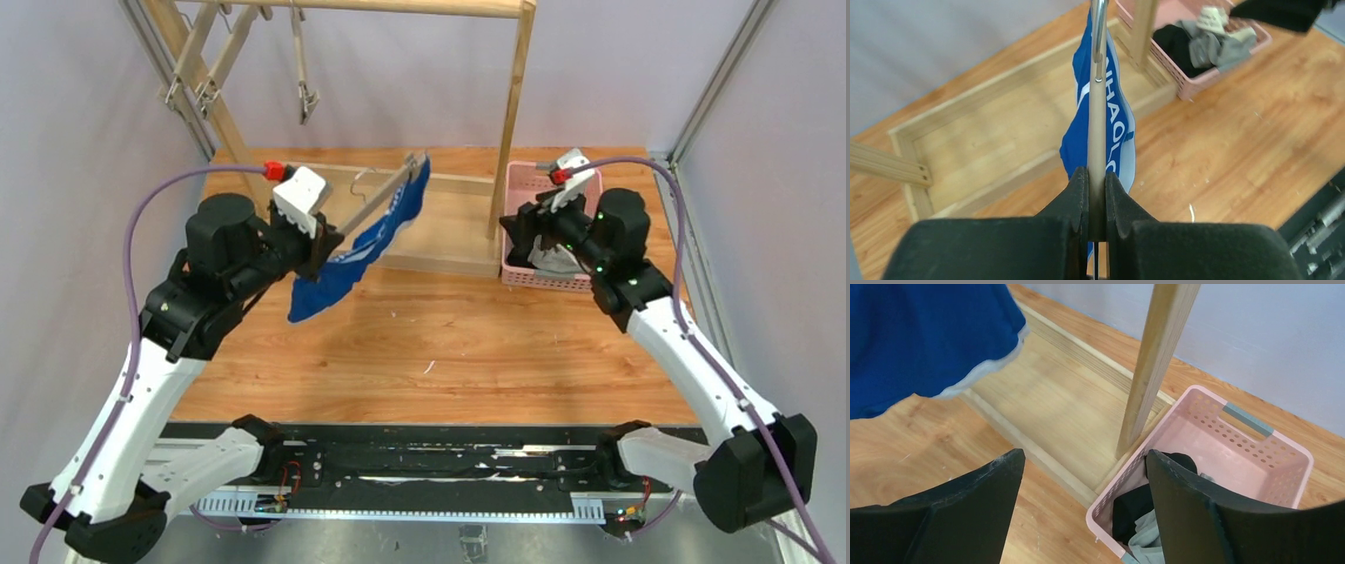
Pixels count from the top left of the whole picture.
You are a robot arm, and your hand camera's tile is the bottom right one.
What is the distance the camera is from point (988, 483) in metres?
0.10

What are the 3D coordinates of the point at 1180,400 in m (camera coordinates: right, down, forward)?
(0.139, -0.036, 0.407)

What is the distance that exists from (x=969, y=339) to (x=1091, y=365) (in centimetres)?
28.6

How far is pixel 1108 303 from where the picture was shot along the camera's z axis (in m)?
0.56

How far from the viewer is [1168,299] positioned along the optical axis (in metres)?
0.15

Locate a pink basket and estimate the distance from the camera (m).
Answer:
(1212, 442), 0.462 m

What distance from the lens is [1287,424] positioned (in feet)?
1.63

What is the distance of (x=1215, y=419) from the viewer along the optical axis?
0.44 metres

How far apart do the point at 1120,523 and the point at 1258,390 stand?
1.322ft

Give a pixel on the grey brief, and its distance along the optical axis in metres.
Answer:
(1145,537), 0.288 metres

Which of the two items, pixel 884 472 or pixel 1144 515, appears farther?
pixel 884 472

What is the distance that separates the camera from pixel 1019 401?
481 mm

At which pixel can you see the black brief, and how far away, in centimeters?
(1136, 503), 35.0 centimeters

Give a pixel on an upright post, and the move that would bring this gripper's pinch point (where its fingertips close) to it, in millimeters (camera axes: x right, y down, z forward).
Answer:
(1148,378), offset (52, -58, 69)

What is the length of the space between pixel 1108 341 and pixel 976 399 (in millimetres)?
318

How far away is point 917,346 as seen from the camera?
24.4 cm

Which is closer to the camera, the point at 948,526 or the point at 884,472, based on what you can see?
the point at 948,526

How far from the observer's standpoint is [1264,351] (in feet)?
1.48

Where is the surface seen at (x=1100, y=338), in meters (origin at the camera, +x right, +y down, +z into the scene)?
(0.013, -0.197, 0.586)

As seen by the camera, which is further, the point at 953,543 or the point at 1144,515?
the point at 1144,515

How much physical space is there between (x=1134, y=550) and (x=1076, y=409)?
0.888 ft
